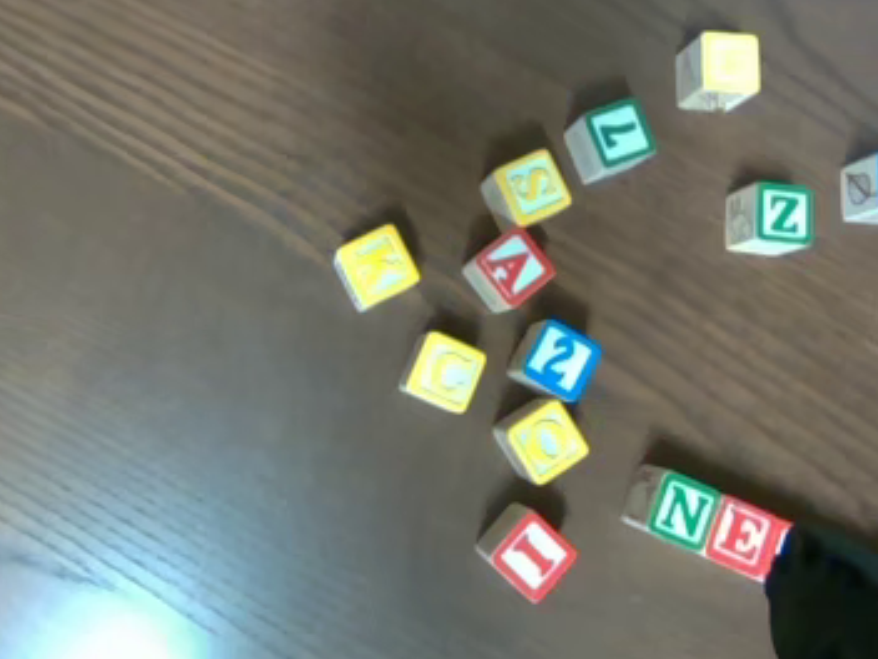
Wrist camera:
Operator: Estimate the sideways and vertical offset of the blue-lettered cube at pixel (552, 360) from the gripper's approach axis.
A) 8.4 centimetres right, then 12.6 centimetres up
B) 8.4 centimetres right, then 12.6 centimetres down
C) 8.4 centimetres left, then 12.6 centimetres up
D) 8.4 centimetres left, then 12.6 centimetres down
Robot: B) 8.4 centimetres right, then 12.6 centimetres down
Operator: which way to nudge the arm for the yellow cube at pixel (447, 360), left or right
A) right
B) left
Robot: A) right
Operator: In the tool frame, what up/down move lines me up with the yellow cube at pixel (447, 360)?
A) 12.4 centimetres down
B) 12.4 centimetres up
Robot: A) 12.4 centimetres down
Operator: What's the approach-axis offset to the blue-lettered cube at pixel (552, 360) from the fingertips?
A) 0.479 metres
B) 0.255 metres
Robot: B) 0.255 metres
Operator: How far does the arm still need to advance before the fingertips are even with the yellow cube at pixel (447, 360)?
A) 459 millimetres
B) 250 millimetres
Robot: B) 250 millimetres
